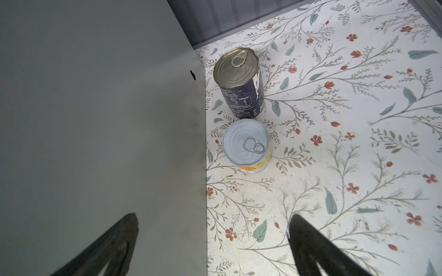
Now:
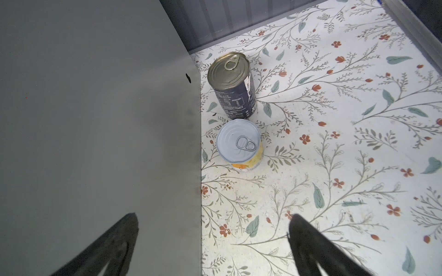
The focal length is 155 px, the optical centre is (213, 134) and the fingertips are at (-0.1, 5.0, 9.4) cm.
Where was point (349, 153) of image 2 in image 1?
[365, 156]
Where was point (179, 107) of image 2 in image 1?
[182, 106]
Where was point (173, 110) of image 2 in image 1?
[177, 109]
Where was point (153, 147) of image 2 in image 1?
[156, 149]
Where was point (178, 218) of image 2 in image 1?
[183, 222]
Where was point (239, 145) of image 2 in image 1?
[247, 146]
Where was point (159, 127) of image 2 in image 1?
[163, 129]
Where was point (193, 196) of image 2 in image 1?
[197, 197]
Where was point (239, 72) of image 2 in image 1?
[247, 69]
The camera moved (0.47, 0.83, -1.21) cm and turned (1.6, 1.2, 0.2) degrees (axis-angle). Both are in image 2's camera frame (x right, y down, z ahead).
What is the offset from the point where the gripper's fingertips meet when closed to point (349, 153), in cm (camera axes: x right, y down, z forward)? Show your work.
Match in image 1: (365, 156)
Lens distortion: small
Without the rotation = (365, 156) rotated by (-1.6, -1.2, -0.2) degrees = (359, 159)
Shift in x = 359 - 349 = 10 px
Pixels from centre = 359 - 213 = 146 px
Depth = (focal length · move right - pixels from centre · move ahead) / shift = (155 · 0.47 - 146 · (-1.21)) / 10 = (72.85 - (-176.66)) / 10 = 249.51 / 10 = 25.0 cm
Right of the camera ≈ 22.1 cm
Down from the camera ≈ 2.8 cm
From the fingertips = (right, down, depth) - fingertips = (22.1, 2.8, 25.0) - (-0.1, 5.0, 9.4) = (22.2, -2.2, 15.6) cm
If I closed now, would that point be between the fingertips? no
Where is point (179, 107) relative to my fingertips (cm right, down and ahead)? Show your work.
Match in image 1: (182, 106)
Lens distortion: small
Without the rotation = (182, 106) rotated by (-1.6, -1.2, -0.2) degrees = (179, 110)
Shift in y = 110 - 107 = 3 px, too small to triangulate
Depth ≈ 28.7 cm
Right of the camera ≈ -6.3 cm
Down from the camera ≈ -4.8 cm
From the fingertips = (right, down, depth) - fingertips = (-6.3, -4.8, 28.7) - (-0.1, 5.0, 9.4) = (-6.2, -9.8, 19.3) cm
If I closed now, would that point be between the fingertips? no
